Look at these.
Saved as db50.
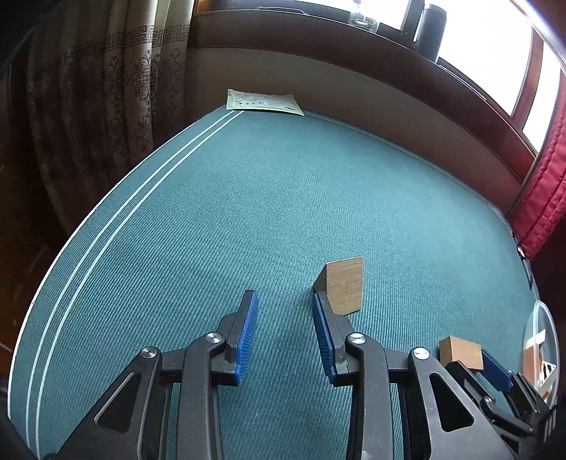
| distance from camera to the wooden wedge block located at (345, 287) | 0.137 metres |
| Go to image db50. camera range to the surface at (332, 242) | 0.183 metres |
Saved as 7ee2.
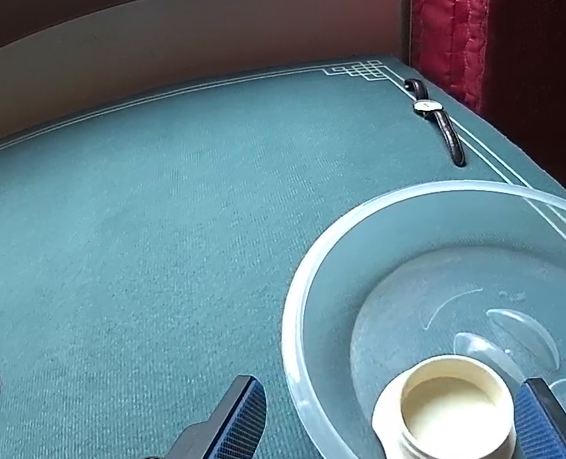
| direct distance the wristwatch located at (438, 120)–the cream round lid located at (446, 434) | 0.303 metres |
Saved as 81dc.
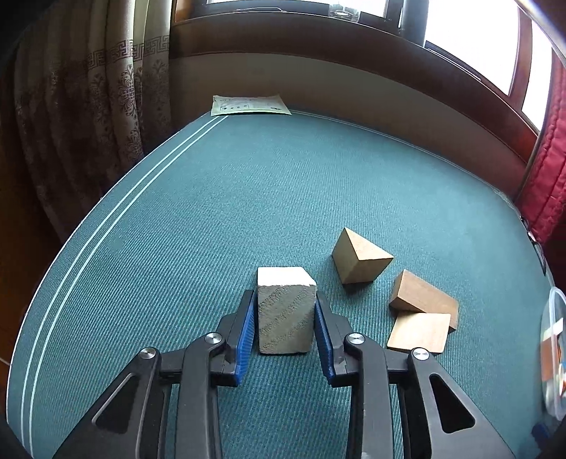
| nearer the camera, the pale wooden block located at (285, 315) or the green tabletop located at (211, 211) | the pale wooden block |
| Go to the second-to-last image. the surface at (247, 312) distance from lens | 0.244 metres |
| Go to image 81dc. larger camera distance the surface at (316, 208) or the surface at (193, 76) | the surface at (193, 76) |
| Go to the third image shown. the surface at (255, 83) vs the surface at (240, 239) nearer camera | the surface at (240, 239) |
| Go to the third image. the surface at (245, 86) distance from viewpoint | 0.446 metres |
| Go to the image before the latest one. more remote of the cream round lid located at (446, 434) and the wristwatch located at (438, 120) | the wristwatch |
